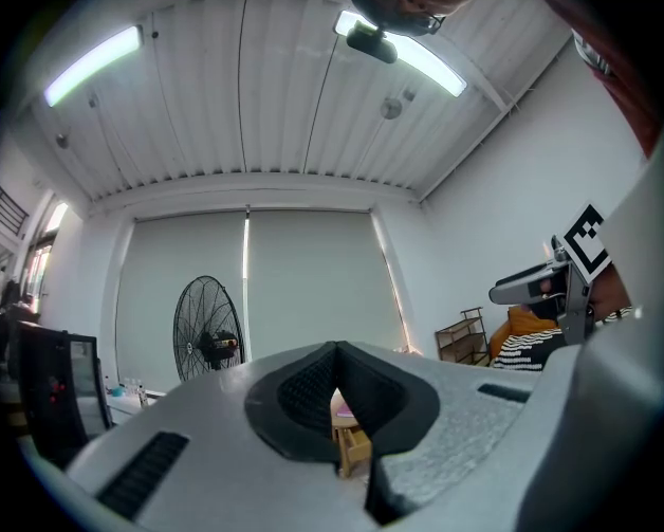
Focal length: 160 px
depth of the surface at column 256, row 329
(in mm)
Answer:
The depth is 1453 mm.
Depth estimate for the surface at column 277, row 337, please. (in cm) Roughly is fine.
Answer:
Approximately 148 cm.
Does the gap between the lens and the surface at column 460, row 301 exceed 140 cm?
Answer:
yes
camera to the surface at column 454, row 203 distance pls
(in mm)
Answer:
Around 2268 mm.
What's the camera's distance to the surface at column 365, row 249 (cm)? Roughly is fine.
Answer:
Roughly 224 cm from the viewpoint.
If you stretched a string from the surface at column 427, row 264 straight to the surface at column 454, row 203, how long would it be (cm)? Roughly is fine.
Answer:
That's roughly 126 cm.
